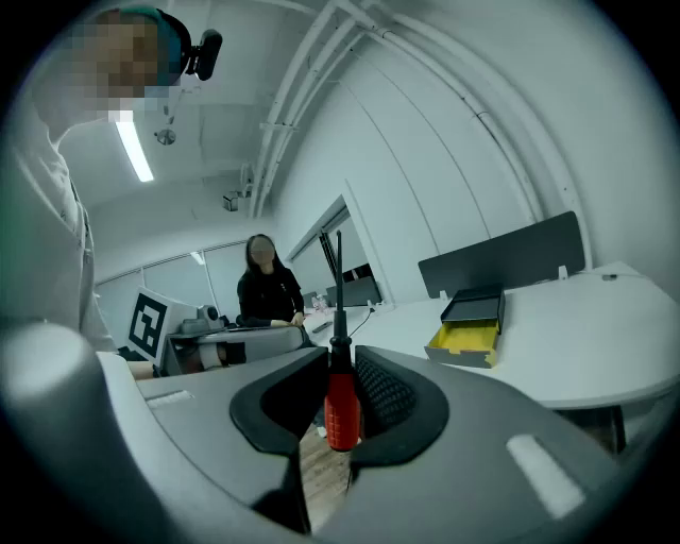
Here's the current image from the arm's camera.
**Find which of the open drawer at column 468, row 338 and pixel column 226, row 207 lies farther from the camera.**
pixel column 226, row 207

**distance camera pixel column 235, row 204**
roughly 273 centimetres

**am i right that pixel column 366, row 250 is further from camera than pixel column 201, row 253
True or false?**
false

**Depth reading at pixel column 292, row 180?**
roughly 211 centimetres

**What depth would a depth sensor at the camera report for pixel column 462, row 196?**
roughly 69 centimetres

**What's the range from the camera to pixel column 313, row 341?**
roughly 97 centimetres

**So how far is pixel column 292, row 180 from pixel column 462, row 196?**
roughly 217 centimetres

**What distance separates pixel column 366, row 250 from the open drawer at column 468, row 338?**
roughly 101 centimetres

